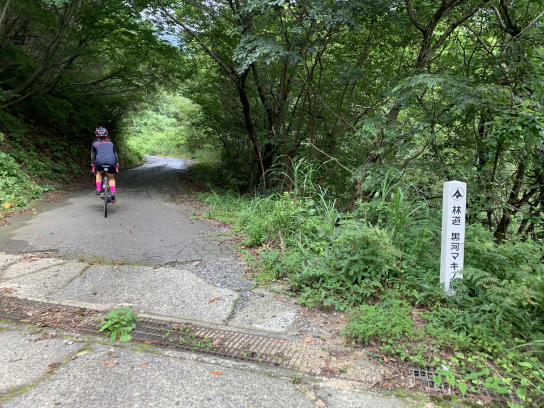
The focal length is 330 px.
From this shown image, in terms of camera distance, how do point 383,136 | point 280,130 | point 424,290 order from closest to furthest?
1. point 424,290
2. point 383,136
3. point 280,130

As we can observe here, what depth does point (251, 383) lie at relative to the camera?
2391 millimetres

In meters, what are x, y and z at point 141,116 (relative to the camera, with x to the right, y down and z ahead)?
(-10.53, -7.09, 26.42)

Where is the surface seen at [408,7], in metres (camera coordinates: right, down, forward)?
(2.52, -3.63, 6.04)

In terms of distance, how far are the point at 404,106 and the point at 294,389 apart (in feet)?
14.8

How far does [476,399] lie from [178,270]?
11.5 ft

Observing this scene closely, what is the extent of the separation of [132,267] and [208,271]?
1.04m

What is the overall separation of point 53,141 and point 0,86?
3336 mm

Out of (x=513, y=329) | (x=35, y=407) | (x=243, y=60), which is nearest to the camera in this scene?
(x=35, y=407)

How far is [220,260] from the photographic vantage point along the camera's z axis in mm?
4875

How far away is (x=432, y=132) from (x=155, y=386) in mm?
4799

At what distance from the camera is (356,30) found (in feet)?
19.1

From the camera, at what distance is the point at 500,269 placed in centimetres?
333

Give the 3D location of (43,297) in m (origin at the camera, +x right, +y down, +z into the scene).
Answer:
(-2.50, 1.02, 3.58)

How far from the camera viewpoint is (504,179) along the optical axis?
542 cm

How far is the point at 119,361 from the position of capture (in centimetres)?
257

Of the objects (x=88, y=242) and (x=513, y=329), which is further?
(x=88, y=242)

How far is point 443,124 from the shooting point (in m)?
5.04

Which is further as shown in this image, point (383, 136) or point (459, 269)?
point (383, 136)

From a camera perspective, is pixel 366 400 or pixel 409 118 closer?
pixel 366 400

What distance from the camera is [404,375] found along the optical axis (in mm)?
2523

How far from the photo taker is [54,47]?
9.26 m

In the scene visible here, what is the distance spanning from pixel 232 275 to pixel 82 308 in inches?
68.6
